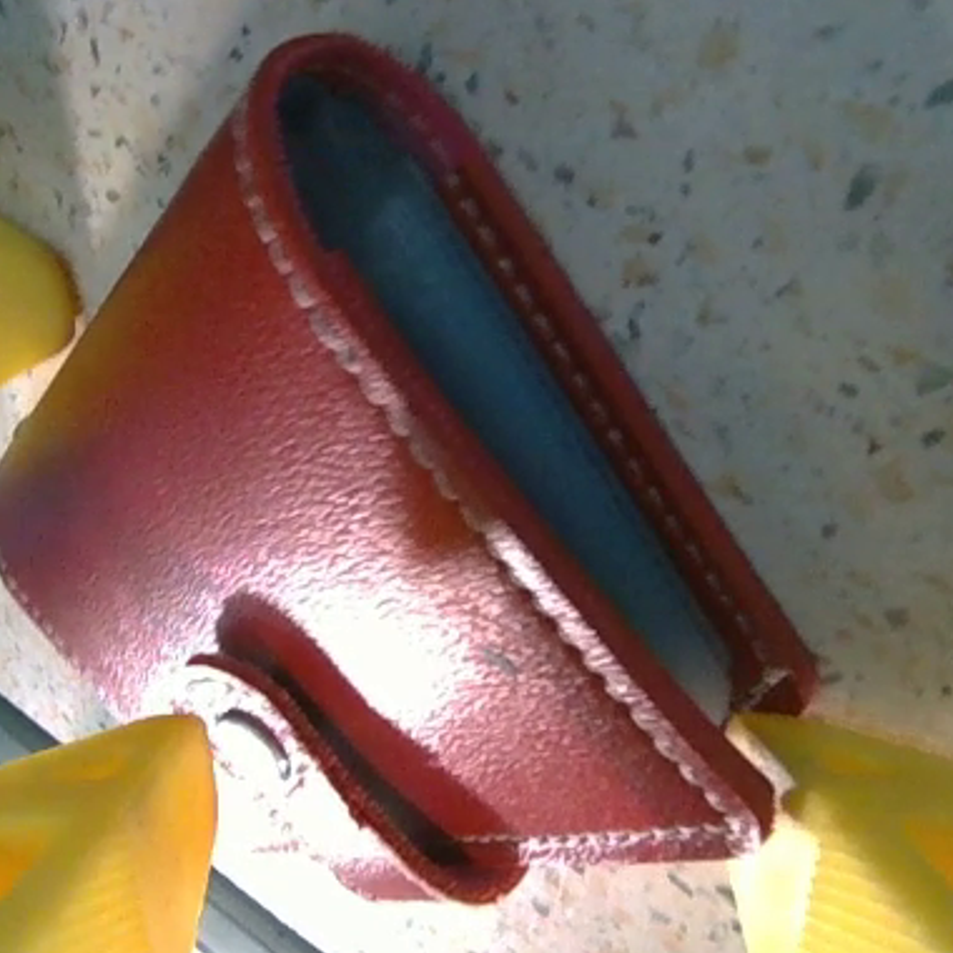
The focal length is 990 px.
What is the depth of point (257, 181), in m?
0.074
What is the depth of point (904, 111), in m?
0.064
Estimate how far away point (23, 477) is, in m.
0.125
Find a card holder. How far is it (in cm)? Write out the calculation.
Position in the image: (374, 540)
Edges: (153, 229), (577, 866)
Apparent span = sqrt((577 - 153)^2 + (866 - 229)^2) = 765 px
Physical span: about 6.9 cm
Depth = focal length * physical span / apparent span = 990 * 6.9 / 765 = 8.9 cm
